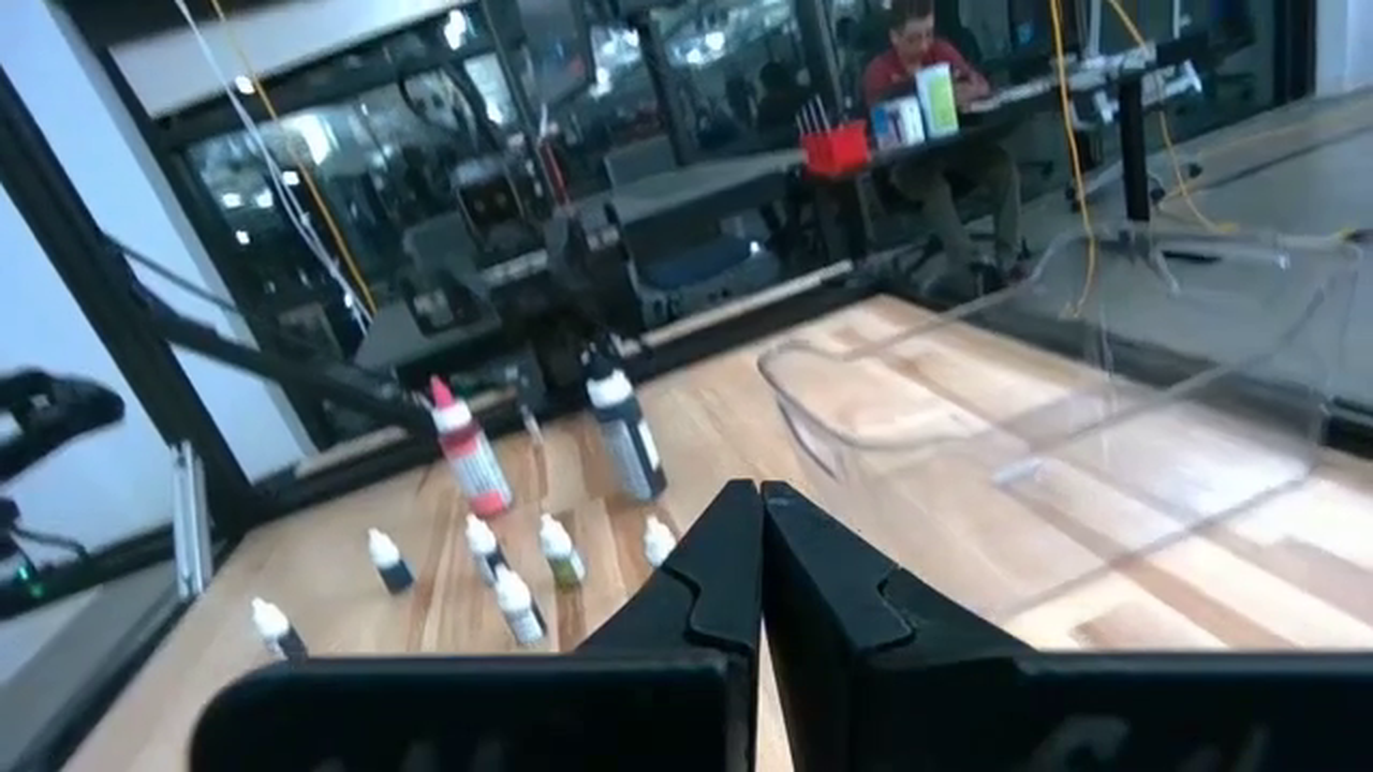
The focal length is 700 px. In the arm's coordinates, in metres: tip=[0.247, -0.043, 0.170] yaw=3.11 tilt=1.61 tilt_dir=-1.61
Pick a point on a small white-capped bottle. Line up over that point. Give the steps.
Small white-capped bottle: pixel (382, 550)
Going straight down, the gripper lands: below the picture
Error right in the picture ≈ -0.282 m
Error up in the picture ≈ 0.319 m
Picture right, in the arm's axes = (cos(yaw), sin(yaw)) = (cos(3.11), sin(3.11)) = (-1.000, 0.032)
Picture up, in the arm's axes = (-sin(yaw), cos(yaw)) = (-0.032, -1.000)
Move = error right × picture right + error up × picture up = -0.282 × (-1.000, 0.032) + 0.319 × (-0.032, -1.000) = (0.272, -0.328) m
New position = tip + move = (0.247, -0.043) + (0.272, -0.328) = (0.519, -0.371) m
Distance to move = √(0.272² + (-0.328)²) = 0.426 m
Lined up before moving (within 0.02 m)? 0.426 ≥ 0.02, so no
